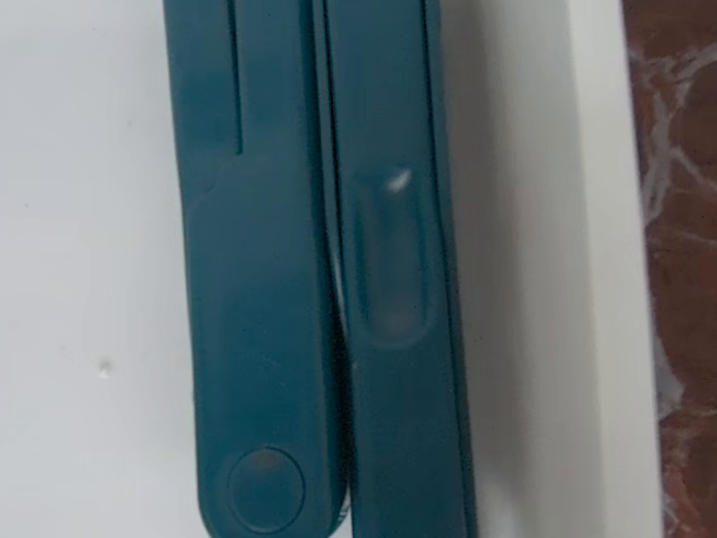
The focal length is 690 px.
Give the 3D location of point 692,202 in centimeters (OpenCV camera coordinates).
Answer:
(8.3, -1.4, 17.8)

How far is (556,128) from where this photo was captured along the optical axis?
0.11 metres

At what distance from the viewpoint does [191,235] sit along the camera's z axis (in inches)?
6.10

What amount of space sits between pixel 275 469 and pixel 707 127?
0.437 feet

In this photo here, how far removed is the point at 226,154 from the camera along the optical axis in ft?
0.52

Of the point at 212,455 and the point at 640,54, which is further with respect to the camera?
the point at 640,54

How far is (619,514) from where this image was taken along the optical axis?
9.7 centimetres

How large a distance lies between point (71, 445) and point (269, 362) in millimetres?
65

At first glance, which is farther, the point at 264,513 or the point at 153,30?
the point at 153,30

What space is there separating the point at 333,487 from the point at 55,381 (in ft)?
0.27

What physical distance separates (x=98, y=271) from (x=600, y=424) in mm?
133

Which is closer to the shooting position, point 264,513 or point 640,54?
point 264,513

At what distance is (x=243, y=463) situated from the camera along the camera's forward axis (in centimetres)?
14.2

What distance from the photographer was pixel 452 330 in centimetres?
14.2

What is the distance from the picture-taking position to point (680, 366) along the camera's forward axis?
169 millimetres

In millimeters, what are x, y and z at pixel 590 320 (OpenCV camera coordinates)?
(34, 8, 103)

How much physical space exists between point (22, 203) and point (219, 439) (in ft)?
0.29

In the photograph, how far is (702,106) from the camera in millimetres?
182

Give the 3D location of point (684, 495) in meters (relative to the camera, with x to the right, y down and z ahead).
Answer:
(0.078, 0.051, 0.163)

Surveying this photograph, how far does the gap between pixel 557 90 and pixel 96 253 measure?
12.4 cm

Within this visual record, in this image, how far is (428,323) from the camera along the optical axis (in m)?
0.14
